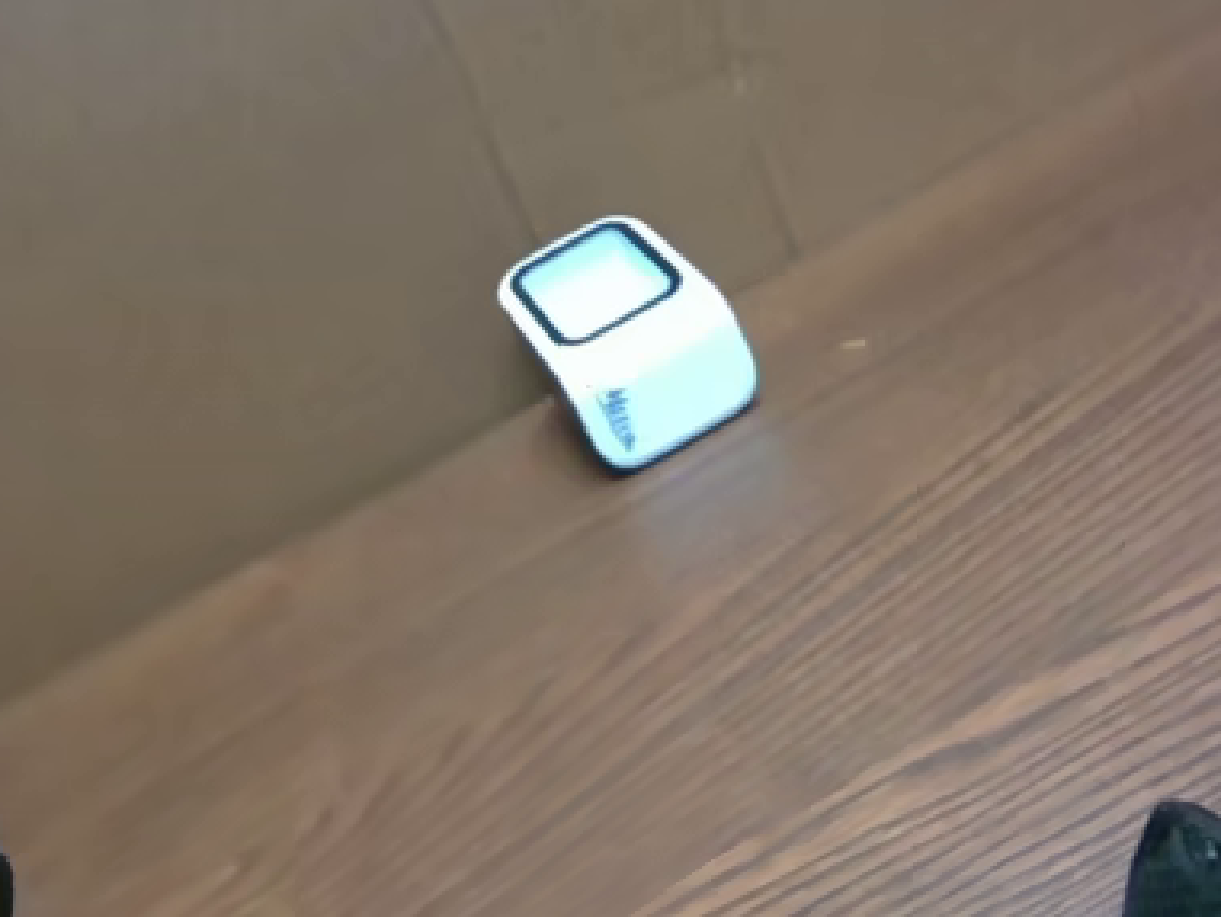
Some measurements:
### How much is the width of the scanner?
~0.091 m

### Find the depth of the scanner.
~0.498 m

